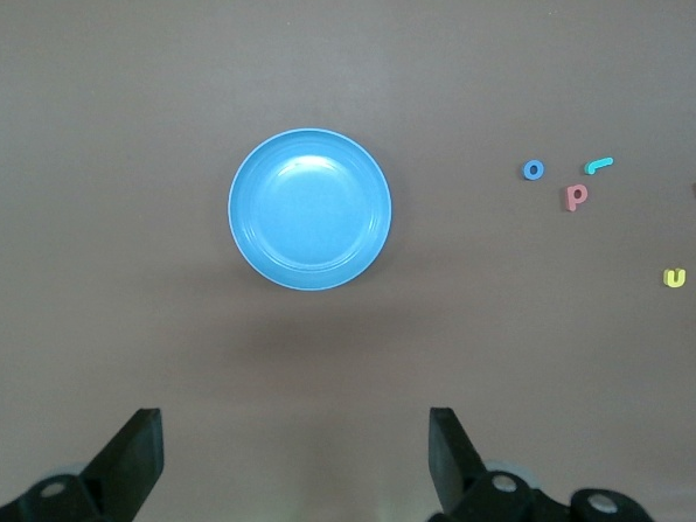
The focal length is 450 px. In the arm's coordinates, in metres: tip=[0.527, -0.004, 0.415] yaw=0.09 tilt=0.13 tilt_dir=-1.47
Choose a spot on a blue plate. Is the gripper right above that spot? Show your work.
Blue plate: at (311, 207)
Where the gripper would land: (317, 225)
Offset right in the image ≈ -0.007 m
Offset up in the image ≈ 0.023 m
Image right, in the arm's axes = (cos(yaw), sin(yaw)) = (cos(0.09), sin(0.09)) = (0.996, 0.090)
Image up, in the arm's axes = (-sin(yaw), cos(yaw)) = (-0.090, 0.996)
Move = offset right × image right + offset up × image up = -0.007 × (0.996, 0.090) + 0.023 × (-0.090, 0.996) = (-0.009, 0.022) m
Target = tip + move = (0.527, -0.004) + (-0.009, 0.022) = (0.518, 0.018) m
Length of the move = √((-0.009)² + 0.022²) = 0.024 m
Lined up (within 0.02 m)? 0.024 ≥ 0.02, so no
